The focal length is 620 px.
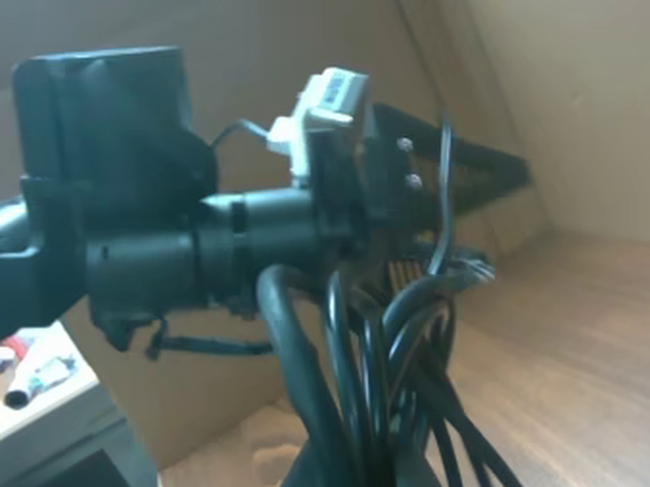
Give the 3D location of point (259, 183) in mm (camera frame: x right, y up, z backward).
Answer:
(-98, 93, -966)

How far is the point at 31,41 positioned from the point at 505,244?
31.57 inches

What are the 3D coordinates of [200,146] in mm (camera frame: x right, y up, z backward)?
(-57, 45, -291)

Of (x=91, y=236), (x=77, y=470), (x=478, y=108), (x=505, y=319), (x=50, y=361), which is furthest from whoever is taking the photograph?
(x=77, y=470)

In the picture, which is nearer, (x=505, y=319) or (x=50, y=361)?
(x=505, y=319)

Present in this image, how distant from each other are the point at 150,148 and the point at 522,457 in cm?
53.1

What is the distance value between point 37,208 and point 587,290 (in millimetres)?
772

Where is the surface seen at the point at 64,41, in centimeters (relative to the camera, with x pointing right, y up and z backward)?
(-36.3, 28.3, -88.7)

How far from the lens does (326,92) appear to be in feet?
1.11

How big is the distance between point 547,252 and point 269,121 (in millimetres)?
507

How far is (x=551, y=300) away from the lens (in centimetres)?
88.5

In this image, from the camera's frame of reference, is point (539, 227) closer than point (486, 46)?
No

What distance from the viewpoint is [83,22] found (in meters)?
0.89

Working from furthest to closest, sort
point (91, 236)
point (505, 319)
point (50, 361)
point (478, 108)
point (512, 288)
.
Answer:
1. point (50, 361)
2. point (478, 108)
3. point (512, 288)
4. point (505, 319)
5. point (91, 236)

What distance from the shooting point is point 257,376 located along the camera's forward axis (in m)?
1.00

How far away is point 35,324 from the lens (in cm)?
28.5

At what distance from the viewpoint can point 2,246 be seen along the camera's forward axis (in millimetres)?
284

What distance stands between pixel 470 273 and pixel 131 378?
28.53 inches

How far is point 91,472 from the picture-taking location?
2.26 m

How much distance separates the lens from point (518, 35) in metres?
0.90

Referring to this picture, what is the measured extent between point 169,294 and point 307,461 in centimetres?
21.7

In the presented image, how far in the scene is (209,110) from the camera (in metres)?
0.94

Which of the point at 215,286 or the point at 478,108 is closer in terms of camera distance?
the point at 215,286
